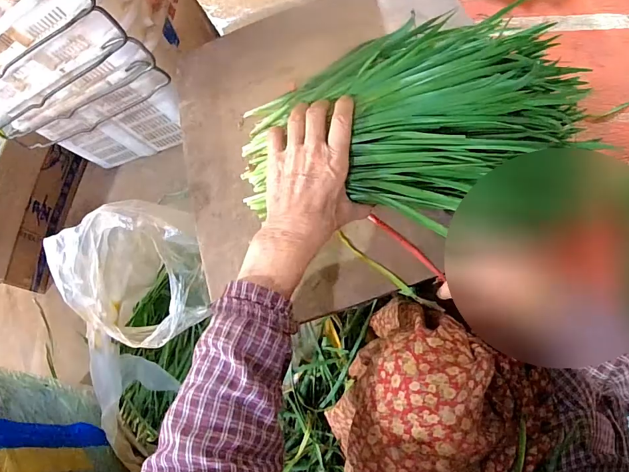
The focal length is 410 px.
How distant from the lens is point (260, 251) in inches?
13.17

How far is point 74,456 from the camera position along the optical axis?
0.540m

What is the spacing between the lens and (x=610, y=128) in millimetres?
705

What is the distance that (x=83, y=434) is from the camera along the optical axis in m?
0.614

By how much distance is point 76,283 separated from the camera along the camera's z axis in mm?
435

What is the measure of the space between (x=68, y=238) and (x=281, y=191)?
0.884 feet

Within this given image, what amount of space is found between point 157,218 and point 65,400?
0.506 meters

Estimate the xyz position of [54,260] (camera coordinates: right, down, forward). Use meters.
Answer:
(-0.318, 0.029, 0.425)

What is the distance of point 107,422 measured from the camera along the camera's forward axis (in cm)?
62.8

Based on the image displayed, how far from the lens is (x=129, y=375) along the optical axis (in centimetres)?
64.4

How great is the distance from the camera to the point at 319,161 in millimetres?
355

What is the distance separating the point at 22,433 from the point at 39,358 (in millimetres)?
591

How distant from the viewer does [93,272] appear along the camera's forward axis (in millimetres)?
449

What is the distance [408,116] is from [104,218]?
1.161 ft

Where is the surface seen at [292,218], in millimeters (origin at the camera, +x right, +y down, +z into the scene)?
(-18, -14, 342)

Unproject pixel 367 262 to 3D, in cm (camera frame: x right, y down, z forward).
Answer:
(5.4, 2.8, 42.1)

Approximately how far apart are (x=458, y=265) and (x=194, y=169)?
35.2 cm
